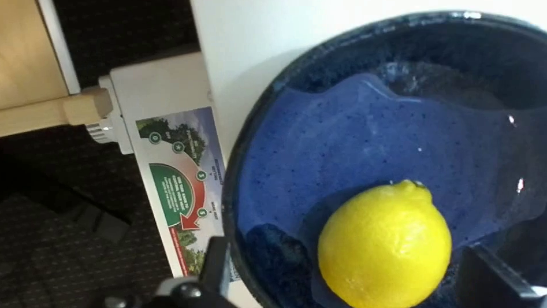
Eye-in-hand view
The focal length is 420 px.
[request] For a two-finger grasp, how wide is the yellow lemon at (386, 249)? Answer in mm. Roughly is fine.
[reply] around 77 mm
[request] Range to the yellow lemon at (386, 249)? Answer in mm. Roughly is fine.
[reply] around 228 mm
